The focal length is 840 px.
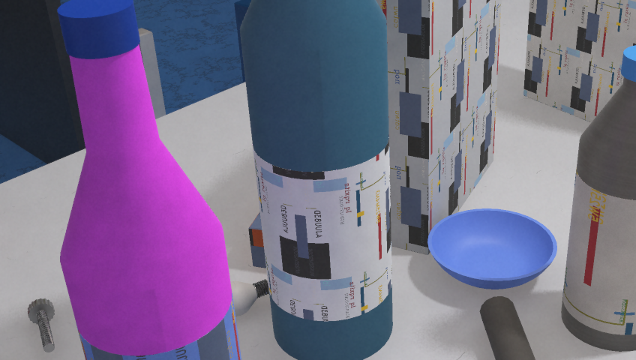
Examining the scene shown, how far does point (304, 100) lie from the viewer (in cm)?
48.4

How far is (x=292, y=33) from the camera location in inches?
18.48

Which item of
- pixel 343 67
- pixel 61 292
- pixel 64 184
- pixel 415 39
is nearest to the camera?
pixel 343 67

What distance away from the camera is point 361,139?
0.505 metres

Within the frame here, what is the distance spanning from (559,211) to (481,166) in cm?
8.6

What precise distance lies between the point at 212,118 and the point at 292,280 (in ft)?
1.376

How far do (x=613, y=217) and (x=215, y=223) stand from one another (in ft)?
0.890

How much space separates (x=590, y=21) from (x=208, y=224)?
22.68 inches

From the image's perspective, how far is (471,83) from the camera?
27.77 inches

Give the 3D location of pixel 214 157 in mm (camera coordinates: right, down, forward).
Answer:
(-105, -23, 859)

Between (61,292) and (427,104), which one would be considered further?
(61,292)

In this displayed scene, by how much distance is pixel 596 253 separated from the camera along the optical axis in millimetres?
551

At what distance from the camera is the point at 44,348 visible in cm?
60.3

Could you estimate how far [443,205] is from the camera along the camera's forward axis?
2.301 feet

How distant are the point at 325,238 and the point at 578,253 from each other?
0.174m

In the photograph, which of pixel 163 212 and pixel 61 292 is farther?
pixel 61 292

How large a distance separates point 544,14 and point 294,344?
47.9 cm

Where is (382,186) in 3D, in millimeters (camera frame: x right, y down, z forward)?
(41, 4, 537)

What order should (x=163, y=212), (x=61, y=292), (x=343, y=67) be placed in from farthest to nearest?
(x=61, y=292) → (x=343, y=67) → (x=163, y=212)

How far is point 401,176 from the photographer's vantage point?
66.5cm

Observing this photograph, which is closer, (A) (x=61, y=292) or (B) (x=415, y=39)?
(B) (x=415, y=39)

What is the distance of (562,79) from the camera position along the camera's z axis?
886 mm

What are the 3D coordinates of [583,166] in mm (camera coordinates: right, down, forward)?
(170, -9, 539)
